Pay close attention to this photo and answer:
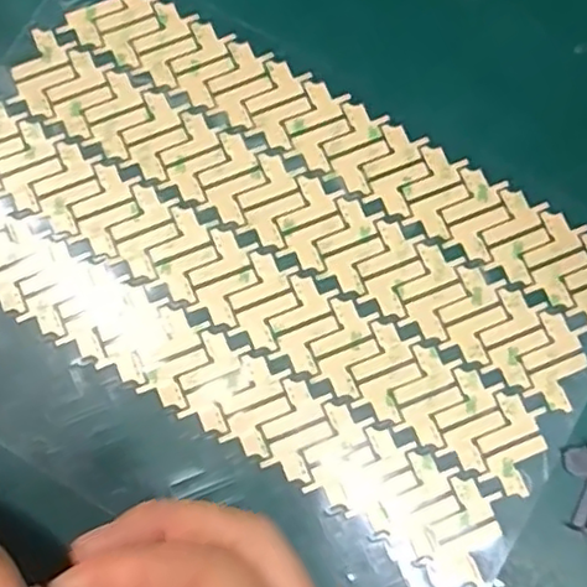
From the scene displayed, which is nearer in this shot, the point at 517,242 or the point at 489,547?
the point at 489,547

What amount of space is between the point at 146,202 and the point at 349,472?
0.396 feet

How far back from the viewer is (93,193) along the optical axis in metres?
0.27

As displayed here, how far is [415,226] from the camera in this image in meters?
0.27

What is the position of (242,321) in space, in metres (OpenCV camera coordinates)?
(-0.018, 0.010, 0.259)

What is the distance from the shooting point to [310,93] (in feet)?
0.92

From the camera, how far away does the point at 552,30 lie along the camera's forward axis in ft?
0.95

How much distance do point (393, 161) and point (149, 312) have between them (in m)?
0.10

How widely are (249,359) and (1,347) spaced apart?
0.09 metres

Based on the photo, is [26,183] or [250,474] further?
[26,183]

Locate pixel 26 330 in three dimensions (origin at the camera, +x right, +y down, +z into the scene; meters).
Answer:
(-0.094, 0.013, 0.258)

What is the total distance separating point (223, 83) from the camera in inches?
11.11

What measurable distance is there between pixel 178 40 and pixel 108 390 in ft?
0.45

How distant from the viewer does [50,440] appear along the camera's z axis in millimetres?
246

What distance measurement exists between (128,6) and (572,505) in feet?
0.80

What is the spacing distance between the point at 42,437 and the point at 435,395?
0.14 metres

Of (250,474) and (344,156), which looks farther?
(344,156)

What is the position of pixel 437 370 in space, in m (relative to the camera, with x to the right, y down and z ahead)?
(0.051, 0.027, 0.256)

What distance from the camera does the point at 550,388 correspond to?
0.26 meters

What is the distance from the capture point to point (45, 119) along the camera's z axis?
27.8 cm

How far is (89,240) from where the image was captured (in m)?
0.27
